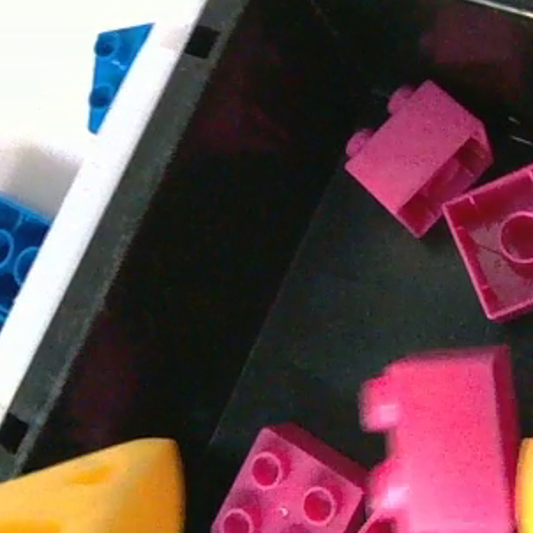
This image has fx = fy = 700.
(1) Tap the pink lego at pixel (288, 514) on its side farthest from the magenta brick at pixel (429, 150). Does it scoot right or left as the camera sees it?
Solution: right
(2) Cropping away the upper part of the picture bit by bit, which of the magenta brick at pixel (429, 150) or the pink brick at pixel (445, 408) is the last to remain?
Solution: the pink brick
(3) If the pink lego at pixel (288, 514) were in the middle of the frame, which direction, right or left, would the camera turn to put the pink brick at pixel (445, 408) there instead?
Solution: right
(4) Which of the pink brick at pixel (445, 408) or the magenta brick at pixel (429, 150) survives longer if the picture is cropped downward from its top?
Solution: the pink brick
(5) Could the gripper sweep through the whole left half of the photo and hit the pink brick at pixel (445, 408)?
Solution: no
